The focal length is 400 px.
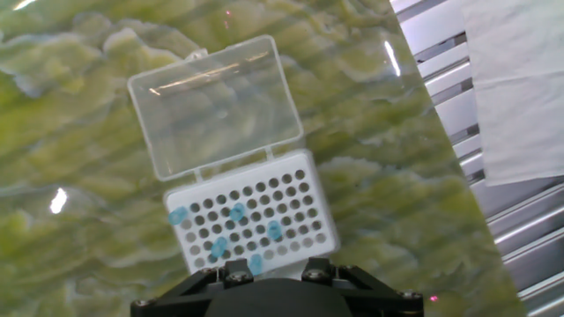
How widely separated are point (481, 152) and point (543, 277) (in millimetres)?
135

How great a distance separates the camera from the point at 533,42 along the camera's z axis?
35.2 centimetres

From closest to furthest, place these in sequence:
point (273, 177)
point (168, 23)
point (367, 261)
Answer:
point (273, 177) → point (168, 23) → point (367, 261)

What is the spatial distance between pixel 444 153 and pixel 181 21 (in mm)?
258

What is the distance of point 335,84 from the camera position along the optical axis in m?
0.350

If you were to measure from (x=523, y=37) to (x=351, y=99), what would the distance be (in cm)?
16.0

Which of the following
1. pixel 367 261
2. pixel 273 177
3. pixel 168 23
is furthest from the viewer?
pixel 367 261

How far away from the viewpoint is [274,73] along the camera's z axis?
0.348 metres

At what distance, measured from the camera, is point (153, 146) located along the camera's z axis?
1.153ft

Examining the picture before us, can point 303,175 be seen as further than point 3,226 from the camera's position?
No

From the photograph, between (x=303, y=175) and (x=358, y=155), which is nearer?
(x=303, y=175)

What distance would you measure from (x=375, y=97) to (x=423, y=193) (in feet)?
0.319

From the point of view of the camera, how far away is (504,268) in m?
0.370

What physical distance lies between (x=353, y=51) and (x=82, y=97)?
0.239 meters

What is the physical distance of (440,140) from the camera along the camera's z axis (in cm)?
35.7

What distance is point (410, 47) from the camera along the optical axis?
0.350 meters

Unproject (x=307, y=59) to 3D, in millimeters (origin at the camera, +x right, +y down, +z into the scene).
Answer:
(20, -84, 348)

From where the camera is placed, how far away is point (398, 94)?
13.88 inches

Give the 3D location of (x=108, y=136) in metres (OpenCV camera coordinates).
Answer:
(-0.155, -0.017, 0.350)

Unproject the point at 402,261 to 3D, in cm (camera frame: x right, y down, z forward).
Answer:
(10.7, 9.8, 36.7)

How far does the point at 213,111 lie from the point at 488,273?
0.292 metres

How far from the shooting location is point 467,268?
36.9 cm

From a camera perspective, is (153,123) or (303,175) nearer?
(303,175)
